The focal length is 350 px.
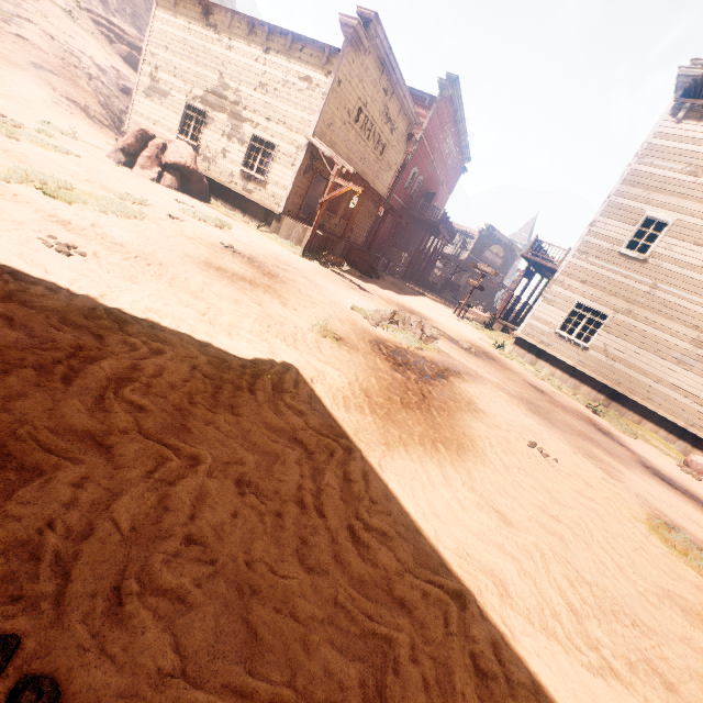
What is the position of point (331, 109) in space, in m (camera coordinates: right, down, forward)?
(-0.82, -9.77, 14.17)

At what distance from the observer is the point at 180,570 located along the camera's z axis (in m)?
1.69

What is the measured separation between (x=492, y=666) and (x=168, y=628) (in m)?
1.74

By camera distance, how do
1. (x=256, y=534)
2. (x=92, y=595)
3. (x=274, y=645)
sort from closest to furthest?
(x=92, y=595) < (x=274, y=645) < (x=256, y=534)

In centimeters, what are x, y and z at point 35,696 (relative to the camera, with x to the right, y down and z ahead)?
(-100, 109, 111)

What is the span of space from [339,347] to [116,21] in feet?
177

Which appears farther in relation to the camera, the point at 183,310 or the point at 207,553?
the point at 183,310

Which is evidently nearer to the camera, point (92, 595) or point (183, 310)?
point (92, 595)

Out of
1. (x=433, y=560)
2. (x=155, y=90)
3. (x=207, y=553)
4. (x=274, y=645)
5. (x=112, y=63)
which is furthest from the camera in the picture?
(x=112, y=63)

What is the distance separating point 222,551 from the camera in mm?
1862

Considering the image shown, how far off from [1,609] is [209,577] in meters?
0.75

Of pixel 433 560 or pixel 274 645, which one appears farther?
pixel 433 560

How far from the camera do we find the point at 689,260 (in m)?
12.8

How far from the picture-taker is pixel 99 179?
920 cm

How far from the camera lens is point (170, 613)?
60.4 inches

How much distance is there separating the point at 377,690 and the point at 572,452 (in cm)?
626

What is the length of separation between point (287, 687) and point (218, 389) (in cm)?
221

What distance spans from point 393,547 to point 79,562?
1795 mm

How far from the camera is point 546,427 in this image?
7.18 metres

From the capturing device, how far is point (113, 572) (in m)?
1.57

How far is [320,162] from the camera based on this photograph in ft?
50.4

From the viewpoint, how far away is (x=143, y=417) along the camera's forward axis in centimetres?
246

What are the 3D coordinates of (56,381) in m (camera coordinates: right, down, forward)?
(-2.00, 0.20, 2.38)
